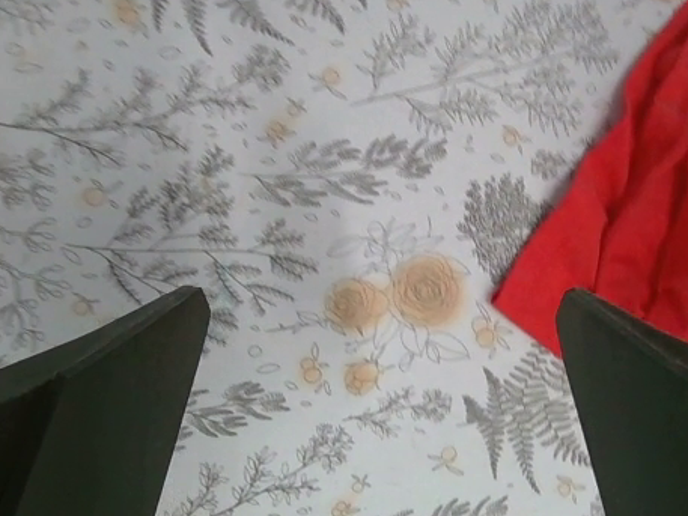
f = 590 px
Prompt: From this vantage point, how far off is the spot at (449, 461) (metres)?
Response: about 0.322 metres

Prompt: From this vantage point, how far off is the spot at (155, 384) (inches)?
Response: about 4.9 inches

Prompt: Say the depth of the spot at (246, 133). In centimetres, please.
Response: about 30.8 centimetres

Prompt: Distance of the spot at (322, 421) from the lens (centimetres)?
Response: about 31.2 centimetres

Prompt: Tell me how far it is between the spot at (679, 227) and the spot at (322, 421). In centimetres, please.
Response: about 22.6 centimetres

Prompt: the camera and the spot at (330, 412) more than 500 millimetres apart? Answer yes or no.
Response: no

